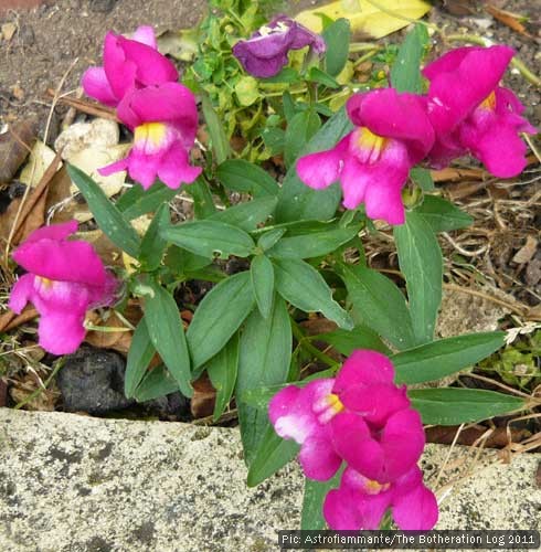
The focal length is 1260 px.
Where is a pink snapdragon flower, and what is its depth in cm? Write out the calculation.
Position in the image: (351, 421)
Edge pixels: (269, 409), (423, 433)
Span in the image = sqrt((423 - 269)^2 + (433 - 409)^2) = 156 px
Real span: about 4.7 cm
Depth = focal length * real span / span in the image = 1260 * 4.7 / 156 = 38.0 cm
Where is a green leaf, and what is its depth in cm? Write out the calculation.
Position in the image: (261, 368)
Edge pixels: (247, 463), (276, 297)
Span in the image = sqrt((276 - 247)^2 + (463 - 297)^2) = 169 px
Real span: about 6.2 cm
Depth = focal length * real span / span in the image = 1260 * 6.2 / 169 = 46.2 cm
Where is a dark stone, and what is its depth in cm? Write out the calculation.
Position in the image: (93, 381)
Edge pixels: (62, 369), (134, 402)
Span in the image = sqrt((134 - 62)^2 + (402 - 369)^2) = 79 px
Real span: about 3.3 cm
Depth = focal length * real span / span in the image = 1260 * 3.3 / 79 = 52.6 cm
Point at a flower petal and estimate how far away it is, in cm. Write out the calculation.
Position in the image: (62, 261)
Edge pixels: (14, 252), (104, 269)
Span in the image = sqrt((104 - 14)^2 + (269 - 252)^2) = 92 px
Real span: about 3.0 cm
Depth = focal length * real span / span in the image = 1260 * 3.0 / 92 = 41.1 cm
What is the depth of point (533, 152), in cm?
56.9
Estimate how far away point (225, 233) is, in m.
0.448
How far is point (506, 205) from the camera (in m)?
0.562
